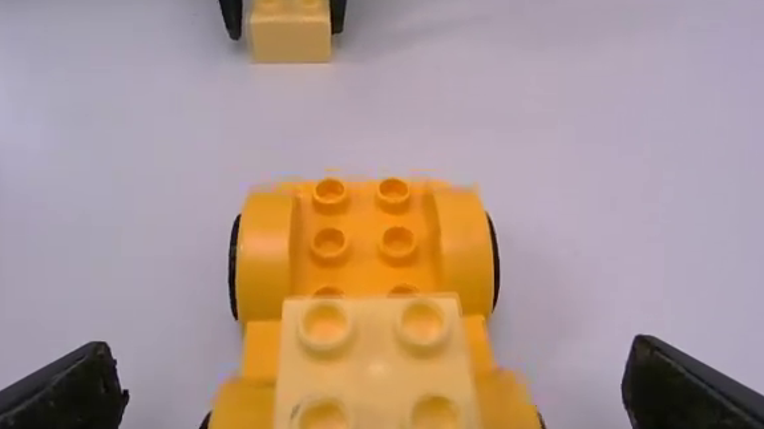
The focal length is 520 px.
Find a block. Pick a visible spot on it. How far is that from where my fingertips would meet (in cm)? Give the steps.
Where the fingertips would meet: at (372, 368), depth ≈ 9.5 cm
Block: at (376, 409), depth ≈ 7.9 cm
Forward = object depth - fingertip depth = 7.9 - 9.5 = -1.6 cm
Right of the fingertips ≈ 0.1 cm
Down from the fingertips ≈ 0.1 cm
Straight-line distance = √(forward² + right² + down²) = √((-1.6)² + 0.1² + 0.1²) = 1.6 cm
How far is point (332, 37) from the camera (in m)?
0.231
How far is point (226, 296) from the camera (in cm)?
13.8
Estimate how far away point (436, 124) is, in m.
0.191
